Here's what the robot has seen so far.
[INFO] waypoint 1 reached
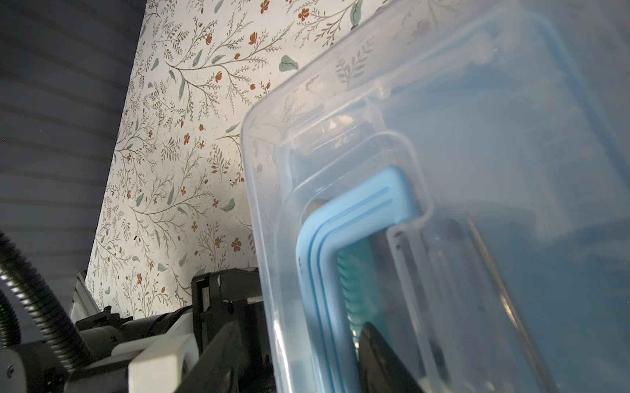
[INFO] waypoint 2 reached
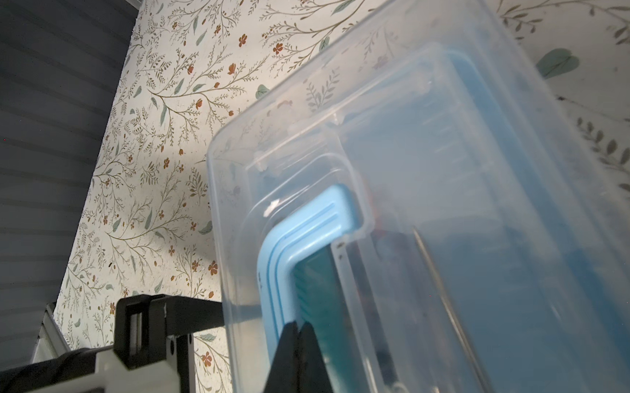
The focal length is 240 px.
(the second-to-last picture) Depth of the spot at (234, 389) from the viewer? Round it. Around 0.08 metres
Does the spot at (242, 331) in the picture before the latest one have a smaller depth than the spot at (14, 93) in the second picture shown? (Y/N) Y
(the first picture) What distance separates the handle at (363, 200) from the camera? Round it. Around 0.10 metres
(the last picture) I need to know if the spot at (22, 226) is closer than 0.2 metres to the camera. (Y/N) N
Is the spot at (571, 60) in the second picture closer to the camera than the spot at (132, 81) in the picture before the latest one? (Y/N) Y
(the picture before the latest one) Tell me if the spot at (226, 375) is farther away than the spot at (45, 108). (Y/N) N
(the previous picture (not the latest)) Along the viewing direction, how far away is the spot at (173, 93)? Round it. Around 0.42 metres
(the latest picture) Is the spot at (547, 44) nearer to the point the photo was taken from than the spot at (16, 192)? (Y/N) Y
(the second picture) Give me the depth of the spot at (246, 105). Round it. Around 0.31 metres
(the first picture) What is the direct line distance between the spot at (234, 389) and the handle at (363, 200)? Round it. Around 0.08 metres
